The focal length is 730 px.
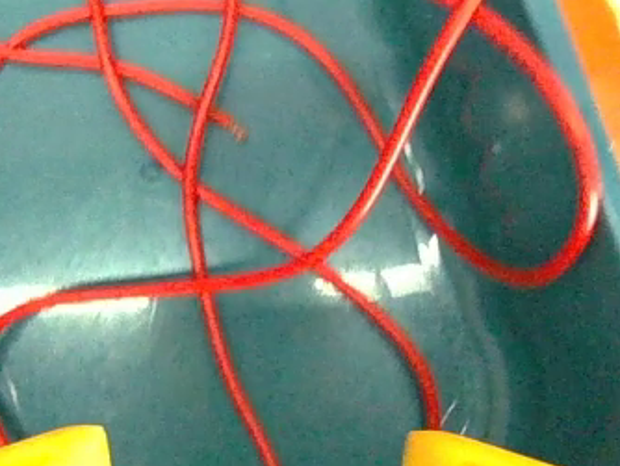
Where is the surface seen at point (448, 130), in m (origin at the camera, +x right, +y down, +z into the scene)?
(0.033, -0.025, 0.180)

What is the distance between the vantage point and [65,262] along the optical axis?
0.182m

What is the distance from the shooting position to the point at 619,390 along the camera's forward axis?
0.504 feet

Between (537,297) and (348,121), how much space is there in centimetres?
6.2

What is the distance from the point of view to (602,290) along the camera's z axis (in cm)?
14.5

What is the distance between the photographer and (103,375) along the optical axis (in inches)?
7.20

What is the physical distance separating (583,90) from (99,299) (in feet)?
0.394

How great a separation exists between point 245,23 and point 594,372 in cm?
11.5

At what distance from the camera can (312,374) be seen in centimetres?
18.7

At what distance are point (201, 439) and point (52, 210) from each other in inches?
2.72

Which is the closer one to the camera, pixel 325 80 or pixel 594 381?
pixel 594 381

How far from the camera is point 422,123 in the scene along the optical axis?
0.610 ft

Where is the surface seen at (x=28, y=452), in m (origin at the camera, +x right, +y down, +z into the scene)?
(-0.032, 0.025, 0.082)

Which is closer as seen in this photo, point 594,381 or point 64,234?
point 594,381

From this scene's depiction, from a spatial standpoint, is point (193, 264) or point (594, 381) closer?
point (594, 381)

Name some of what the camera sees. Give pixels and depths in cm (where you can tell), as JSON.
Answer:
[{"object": "teal tray", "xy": [598, 307], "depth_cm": 14.8}, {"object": "red cable", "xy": [203, 283]}]

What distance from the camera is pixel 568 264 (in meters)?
0.150

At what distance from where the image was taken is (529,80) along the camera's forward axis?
141mm
